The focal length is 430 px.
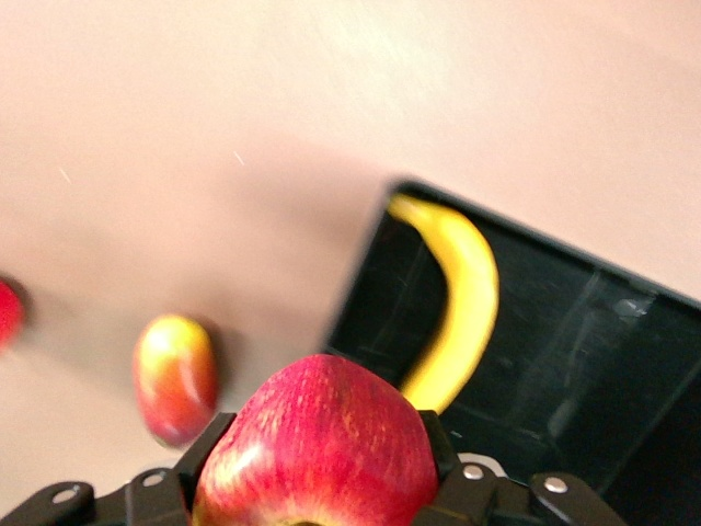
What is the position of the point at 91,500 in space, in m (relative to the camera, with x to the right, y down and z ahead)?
(-0.065, 0.057, 0.104)

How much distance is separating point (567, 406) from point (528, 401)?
0.117ft

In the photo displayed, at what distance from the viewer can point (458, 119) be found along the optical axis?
31.0 centimetres

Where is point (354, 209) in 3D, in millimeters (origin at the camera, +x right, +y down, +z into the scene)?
(0, -46, 335)

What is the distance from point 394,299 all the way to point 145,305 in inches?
8.65

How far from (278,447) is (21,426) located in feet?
1.543

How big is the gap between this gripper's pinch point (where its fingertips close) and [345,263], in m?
0.197

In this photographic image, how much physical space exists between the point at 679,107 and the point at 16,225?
525 mm

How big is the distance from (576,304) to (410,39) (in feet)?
0.800

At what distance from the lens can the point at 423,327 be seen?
0.362 metres

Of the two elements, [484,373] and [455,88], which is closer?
[455,88]

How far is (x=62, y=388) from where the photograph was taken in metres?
0.409

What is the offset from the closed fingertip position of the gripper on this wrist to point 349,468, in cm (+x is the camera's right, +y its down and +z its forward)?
(0.9, -1.5, -6.4)

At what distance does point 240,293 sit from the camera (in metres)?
0.364

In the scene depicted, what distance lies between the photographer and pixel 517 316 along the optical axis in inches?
13.98

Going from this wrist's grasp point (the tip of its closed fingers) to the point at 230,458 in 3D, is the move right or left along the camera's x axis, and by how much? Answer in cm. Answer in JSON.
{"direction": "left", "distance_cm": 2.1}

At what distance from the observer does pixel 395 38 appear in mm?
295

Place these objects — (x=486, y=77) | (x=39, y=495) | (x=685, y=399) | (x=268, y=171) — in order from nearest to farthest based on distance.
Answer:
1. (x=39, y=495)
2. (x=486, y=77)
3. (x=268, y=171)
4. (x=685, y=399)

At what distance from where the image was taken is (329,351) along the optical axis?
0.374 metres

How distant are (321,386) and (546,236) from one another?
0.272 meters

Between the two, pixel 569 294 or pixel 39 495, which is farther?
pixel 569 294

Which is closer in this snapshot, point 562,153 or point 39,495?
point 39,495

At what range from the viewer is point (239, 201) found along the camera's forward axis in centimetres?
33.9

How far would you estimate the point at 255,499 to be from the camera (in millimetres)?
99

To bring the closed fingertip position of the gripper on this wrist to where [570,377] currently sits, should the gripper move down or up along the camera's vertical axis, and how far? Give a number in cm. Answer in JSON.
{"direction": "down", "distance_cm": 3.4}

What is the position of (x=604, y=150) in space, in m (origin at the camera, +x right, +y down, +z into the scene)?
(0.184, -0.086, 0.310)

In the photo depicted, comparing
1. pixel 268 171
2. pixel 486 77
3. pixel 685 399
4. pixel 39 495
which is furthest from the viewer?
pixel 685 399
